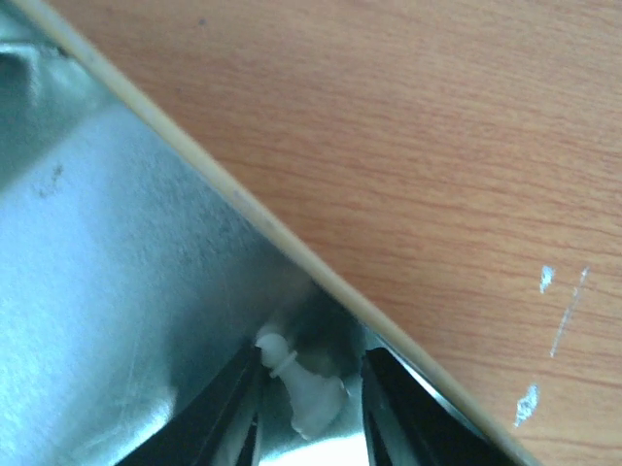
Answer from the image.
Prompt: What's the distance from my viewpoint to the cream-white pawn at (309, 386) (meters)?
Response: 0.098m

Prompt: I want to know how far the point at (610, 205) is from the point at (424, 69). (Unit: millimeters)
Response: 73mm

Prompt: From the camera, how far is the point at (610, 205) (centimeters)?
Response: 11.8cm

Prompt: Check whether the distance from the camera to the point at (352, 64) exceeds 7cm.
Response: yes

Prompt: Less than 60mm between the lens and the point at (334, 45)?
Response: no

